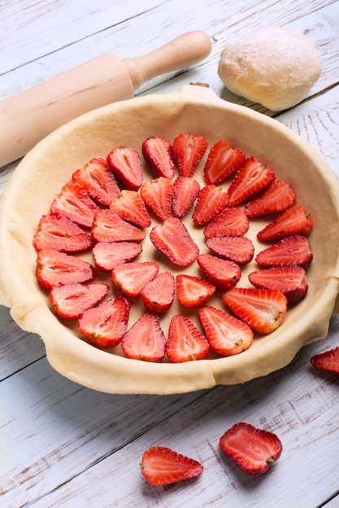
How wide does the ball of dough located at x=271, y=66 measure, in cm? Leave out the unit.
8.6
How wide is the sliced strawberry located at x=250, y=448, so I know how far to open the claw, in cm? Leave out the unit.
3.1
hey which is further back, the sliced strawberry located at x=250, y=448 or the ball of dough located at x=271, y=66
ball of dough
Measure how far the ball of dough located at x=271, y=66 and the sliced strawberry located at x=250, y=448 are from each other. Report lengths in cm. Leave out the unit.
32.0
